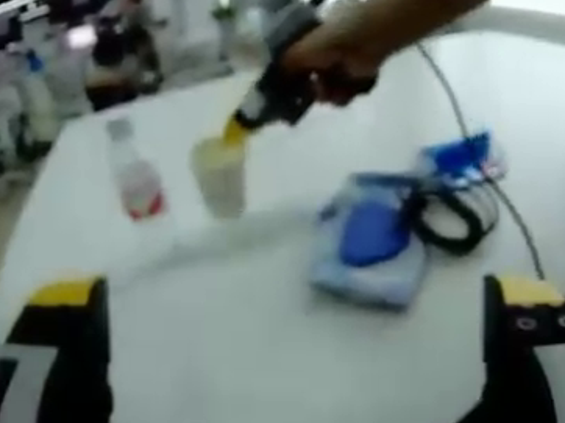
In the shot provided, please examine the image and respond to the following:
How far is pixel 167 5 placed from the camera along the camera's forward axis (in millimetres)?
4633

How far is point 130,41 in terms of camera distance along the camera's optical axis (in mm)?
2089

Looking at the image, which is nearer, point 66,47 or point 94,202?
point 94,202

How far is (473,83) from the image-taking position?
2.561 ft

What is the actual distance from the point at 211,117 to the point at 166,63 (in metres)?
1.82

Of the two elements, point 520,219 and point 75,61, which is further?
point 75,61

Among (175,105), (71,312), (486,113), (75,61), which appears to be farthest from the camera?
(75,61)

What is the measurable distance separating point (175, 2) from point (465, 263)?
19.882ft

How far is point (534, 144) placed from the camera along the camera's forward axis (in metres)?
0.47

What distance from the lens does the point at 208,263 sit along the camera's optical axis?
374 millimetres

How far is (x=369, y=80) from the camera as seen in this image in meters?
0.30

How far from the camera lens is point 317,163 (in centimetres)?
53.3

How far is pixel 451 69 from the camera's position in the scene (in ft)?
3.03

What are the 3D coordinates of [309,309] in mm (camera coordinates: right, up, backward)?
(25, -94, -305)

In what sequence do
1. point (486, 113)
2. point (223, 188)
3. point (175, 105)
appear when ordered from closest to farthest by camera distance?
point (223, 188) → point (486, 113) → point (175, 105)

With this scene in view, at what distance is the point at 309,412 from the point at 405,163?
39.5 cm

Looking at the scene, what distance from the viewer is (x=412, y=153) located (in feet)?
1.68

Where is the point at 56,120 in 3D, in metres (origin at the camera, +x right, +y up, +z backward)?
(-1.903, 0.647, -2.235)

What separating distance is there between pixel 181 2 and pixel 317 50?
5840 mm

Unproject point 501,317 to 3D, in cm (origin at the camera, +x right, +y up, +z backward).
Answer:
(6.3, -3.5, -7.9)

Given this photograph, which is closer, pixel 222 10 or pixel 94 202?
pixel 94 202

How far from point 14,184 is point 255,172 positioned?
294.2cm

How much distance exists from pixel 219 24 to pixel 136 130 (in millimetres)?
3040
